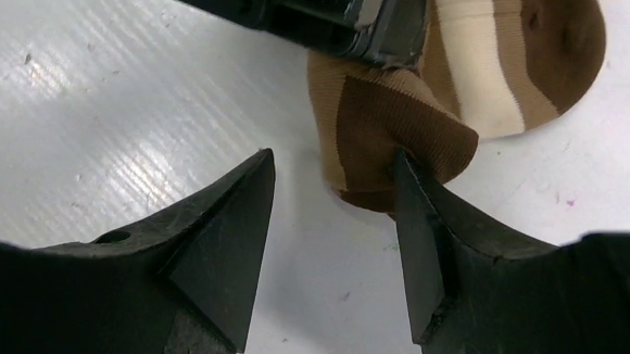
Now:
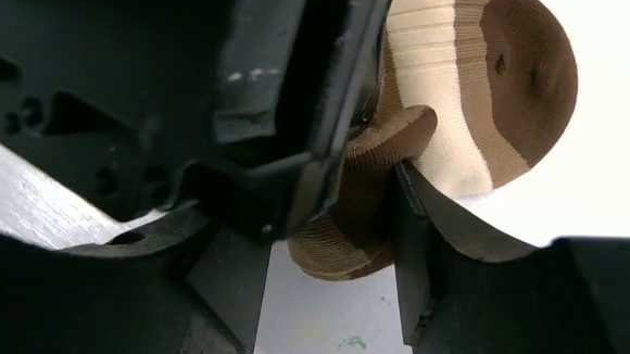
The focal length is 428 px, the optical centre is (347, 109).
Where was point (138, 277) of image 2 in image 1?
on the gripper
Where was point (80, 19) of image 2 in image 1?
out of view
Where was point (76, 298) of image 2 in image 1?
on the gripper
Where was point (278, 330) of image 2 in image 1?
[331, 227]
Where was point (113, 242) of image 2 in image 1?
on the gripper
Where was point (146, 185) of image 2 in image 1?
out of view
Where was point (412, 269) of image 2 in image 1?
on the gripper
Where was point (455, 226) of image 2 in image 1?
on the gripper
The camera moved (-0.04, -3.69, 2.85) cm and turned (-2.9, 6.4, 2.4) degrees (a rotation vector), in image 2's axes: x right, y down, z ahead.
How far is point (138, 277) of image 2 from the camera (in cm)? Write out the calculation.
Same point in image 1: it moves with the camera, so can't triangulate
Estimated depth ≈ 5.2 cm
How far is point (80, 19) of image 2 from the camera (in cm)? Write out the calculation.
Same point in image 1: out of view, so can't triangulate
Estimated depth ≈ 4.3 cm
